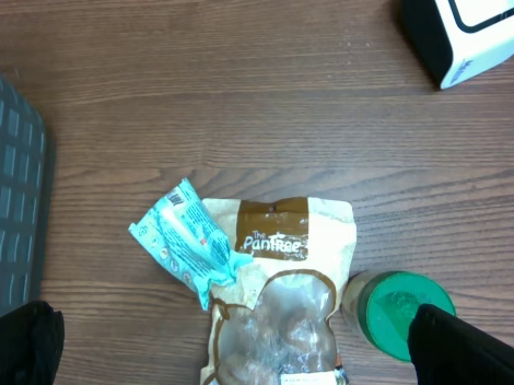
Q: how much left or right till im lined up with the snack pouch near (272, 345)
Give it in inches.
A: 1.6 inches to the right
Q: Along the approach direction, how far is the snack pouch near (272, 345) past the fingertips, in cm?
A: approximately 15.3 centimeters
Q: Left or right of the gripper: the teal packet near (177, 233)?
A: left
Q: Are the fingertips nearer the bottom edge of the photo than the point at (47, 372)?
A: no
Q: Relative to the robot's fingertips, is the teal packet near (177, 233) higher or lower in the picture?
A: higher
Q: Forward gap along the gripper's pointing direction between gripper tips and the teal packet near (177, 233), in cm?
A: approximately 21.5 centimeters
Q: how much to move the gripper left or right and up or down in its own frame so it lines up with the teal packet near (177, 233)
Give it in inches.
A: 1.8 inches to the left, 4.1 inches down
